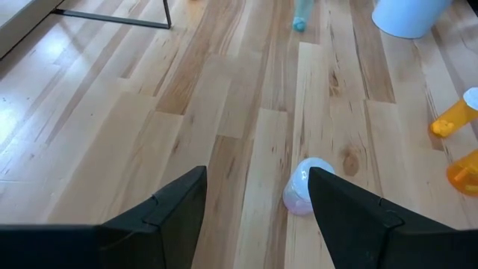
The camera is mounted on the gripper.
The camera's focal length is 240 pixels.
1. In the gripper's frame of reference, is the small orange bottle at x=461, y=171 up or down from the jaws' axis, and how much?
down 6.3 centimetres
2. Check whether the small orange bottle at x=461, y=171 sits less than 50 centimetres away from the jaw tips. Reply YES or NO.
YES
